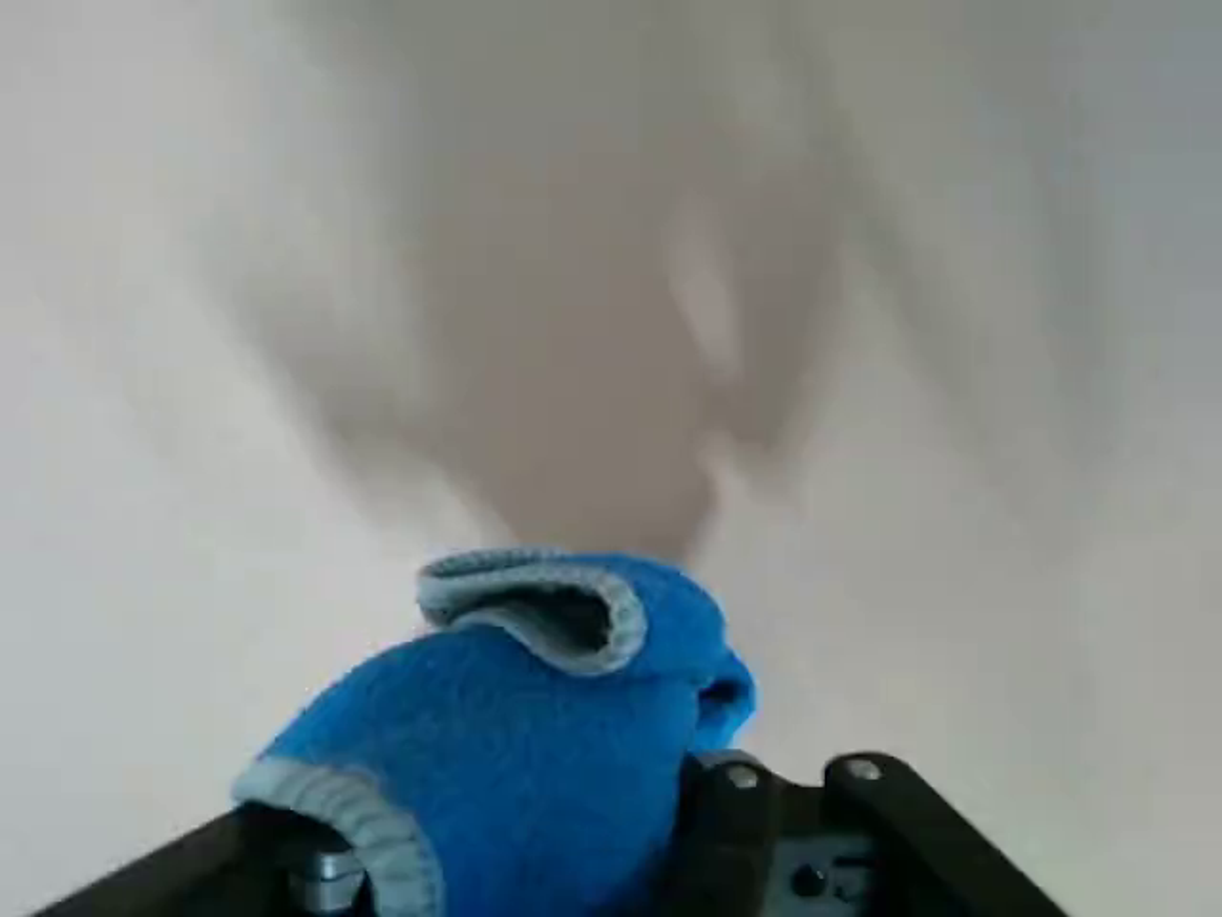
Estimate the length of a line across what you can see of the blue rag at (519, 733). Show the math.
Real size ~ 4.6 cm
Edges: (408, 642), (662, 852)
Apparent size = sqrt((662 - 408)**2 + (852 - 642)**2) = 330 px
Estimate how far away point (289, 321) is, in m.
0.162
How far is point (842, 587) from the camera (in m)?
0.194
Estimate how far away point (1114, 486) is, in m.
0.184
